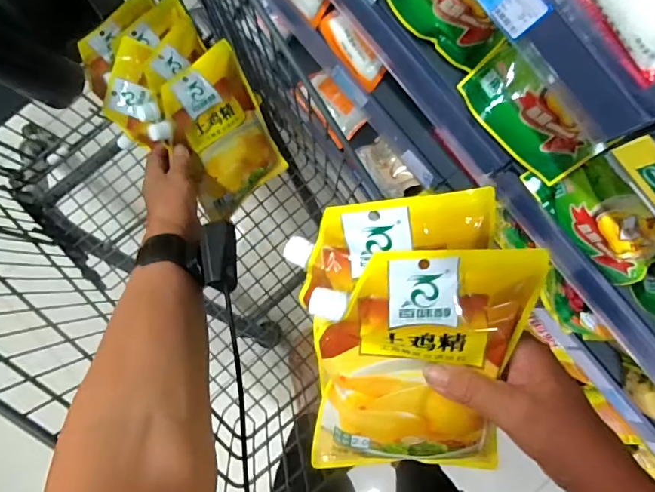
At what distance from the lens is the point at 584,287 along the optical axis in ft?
1.84

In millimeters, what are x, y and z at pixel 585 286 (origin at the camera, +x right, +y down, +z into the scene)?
(329, 50, 558)

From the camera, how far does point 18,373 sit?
0.44 meters

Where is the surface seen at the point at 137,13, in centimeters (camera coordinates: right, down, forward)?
(-25.5, -31.4, 56.7)

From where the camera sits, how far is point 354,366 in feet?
1.10

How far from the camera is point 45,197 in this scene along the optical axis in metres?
0.74

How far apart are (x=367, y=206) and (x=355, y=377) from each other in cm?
13.1

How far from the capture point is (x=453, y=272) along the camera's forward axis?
0.29m

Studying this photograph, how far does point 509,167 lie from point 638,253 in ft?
0.53

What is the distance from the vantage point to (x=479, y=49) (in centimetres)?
46.1

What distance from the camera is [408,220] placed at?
0.29m

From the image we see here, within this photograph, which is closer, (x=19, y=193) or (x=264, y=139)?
(x=264, y=139)

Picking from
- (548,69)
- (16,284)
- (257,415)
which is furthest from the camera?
(257,415)

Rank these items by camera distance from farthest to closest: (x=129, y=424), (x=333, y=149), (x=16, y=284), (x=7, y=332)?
(x=333, y=149), (x=16, y=284), (x=7, y=332), (x=129, y=424)

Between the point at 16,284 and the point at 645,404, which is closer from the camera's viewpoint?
the point at 16,284

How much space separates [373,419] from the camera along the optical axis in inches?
13.42

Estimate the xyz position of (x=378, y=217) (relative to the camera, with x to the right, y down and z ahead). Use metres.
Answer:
(0.034, -0.020, 0.293)

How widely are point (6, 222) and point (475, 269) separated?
0.65 m

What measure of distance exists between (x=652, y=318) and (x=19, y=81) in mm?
803

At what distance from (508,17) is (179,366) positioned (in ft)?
1.18

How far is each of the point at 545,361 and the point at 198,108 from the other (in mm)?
460

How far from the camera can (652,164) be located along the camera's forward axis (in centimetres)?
31.5

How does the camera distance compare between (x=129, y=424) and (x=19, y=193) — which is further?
(x=19, y=193)
